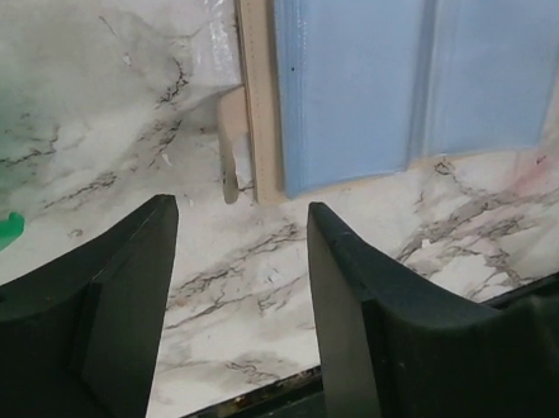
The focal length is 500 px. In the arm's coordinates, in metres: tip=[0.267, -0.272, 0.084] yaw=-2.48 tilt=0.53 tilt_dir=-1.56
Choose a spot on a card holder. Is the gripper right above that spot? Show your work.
Card holder: at (404, 66)
Going straight down, the gripper lands at: (188, 127)
Gap right in the picture ≈ 0.093 m
Gap up in the picture ≈ 0.020 m
Picture right, in the arm's axes = (cos(yaw), sin(yaw)) = (cos(-2.48), sin(-2.48)) = (-0.789, -0.614)
Picture up, in the arm's axes = (-sin(yaw), cos(yaw)) = (0.614, -0.789)
Move = gap right × picture right + gap up × picture up = 0.093 × (-0.789, -0.614) + 0.020 × (0.614, -0.789) = (-0.061, -0.073) m
Goal = tip + move = (0.267, -0.272) + (-0.061, -0.073) = (0.206, -0.345) m
Distance to move = √((-0.061)² + (-0.073)²) = 0.095 m
Lined up (within 0.02 m)? 0.095 ≥ 0.02, so no
